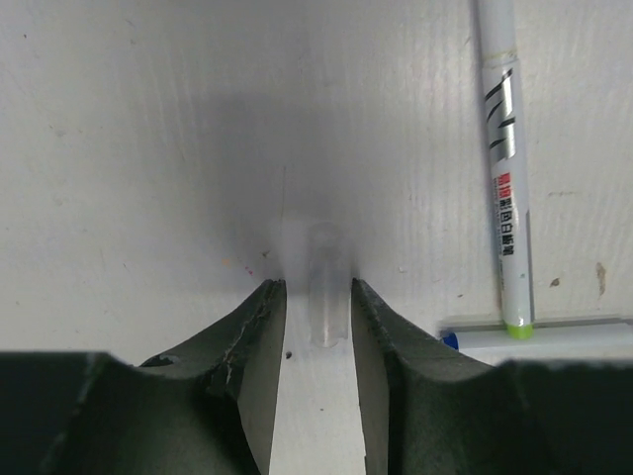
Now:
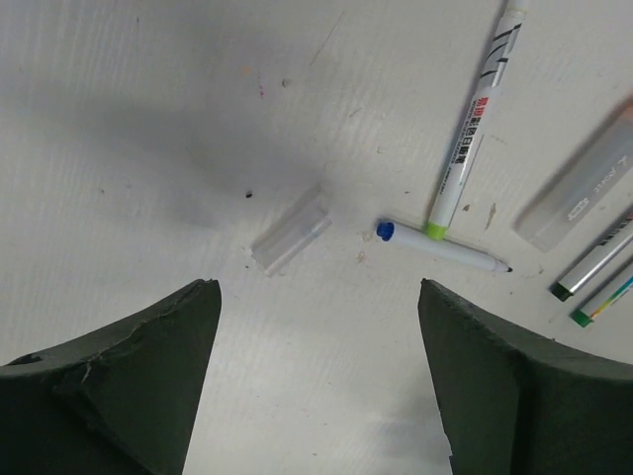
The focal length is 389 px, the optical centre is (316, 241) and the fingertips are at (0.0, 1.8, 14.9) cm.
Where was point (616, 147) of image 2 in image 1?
out of view
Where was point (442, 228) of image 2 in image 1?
[523, 327]
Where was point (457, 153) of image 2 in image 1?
[501, 244]
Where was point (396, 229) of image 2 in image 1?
[460, 341]
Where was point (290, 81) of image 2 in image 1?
[269, 250]
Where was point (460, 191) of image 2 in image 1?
[527, 282]
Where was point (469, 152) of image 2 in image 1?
[516, 239]
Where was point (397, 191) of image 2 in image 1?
[447, 299]
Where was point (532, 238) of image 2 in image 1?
out of view
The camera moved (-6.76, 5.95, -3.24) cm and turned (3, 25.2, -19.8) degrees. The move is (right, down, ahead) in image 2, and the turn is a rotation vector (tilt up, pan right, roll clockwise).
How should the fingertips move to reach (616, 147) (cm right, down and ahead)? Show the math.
In image 1: out of view, so can't triangulate
Estimated depth ≈ 18.9 cm
Right of the camera ≈ 14.8 cm
Down from the camera ≈ -4.6 cm
Offset = (right, down, depth) - fingertips = (14.8, -4.6, 18.9) - (0.0, 1.8, 14.9) = (14.8, -6.4, 4.0) cm
Between the fingers? no
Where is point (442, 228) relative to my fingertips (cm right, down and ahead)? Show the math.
In image 1: (523, 327)
Lens distortion: small
Corrected for the turn = (523, 327) rotated by (-3, -25.2, 19.8) degrees = (300, 370)
Shift in x = 300 - 442 = -142 px
Pixels from centre = 300 - 316 = -16 px
Depth = (focal length × move right - pixels from centre × move ahead) / shift = (389 × (-6.76) - (-16) × (-3.24)) / (-142) = (-2629.64 - 51.84) / (-142) = -2681.48 / (-142) = 18.9 cm
Right of the camera = (x - centre x) × depth / focal length = (442 - 316) × 18.9 / 389 = 6.1 cm
Down from the camera = (y - centre y) × depth / focal length = (228 - 241) × 18.9 / 389 = -0.6 cm
Offset = (right, down, depth) - fingertips = (6.1, -0.6, 18.9) - (0.0, 1.8, 14.9) = (6.1, -2.4, 4.0) cm
Between the fingers? no
